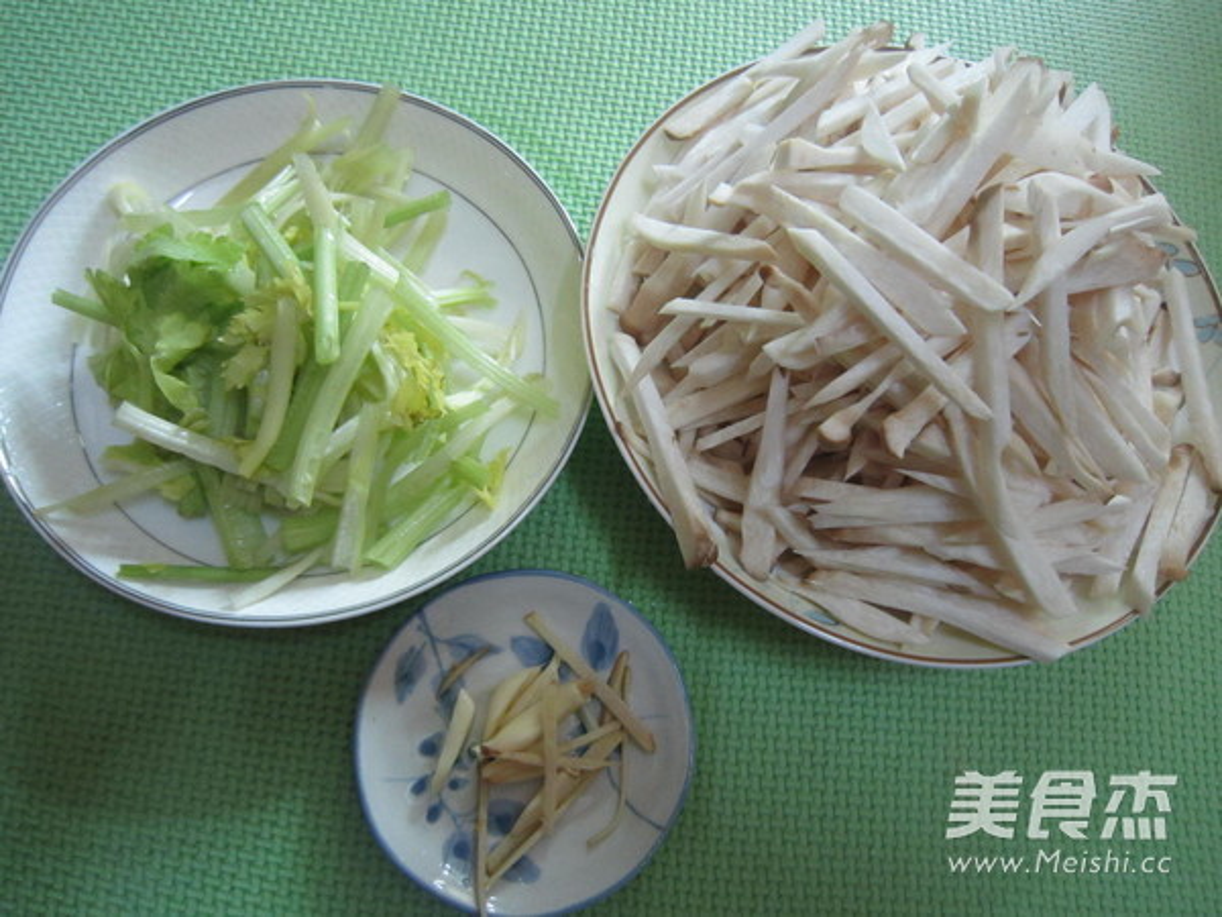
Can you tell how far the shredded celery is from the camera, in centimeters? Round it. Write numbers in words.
forty centimetres
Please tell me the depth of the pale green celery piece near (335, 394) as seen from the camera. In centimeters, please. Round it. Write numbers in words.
forty centimetres
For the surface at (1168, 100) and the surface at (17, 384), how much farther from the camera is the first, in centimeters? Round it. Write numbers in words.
nine centimetres
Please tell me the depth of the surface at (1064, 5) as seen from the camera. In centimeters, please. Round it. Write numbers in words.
fifty-two centimetres
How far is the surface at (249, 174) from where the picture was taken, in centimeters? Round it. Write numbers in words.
forty-four centimetres
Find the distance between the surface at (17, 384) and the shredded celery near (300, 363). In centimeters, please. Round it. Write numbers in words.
ten centimetres
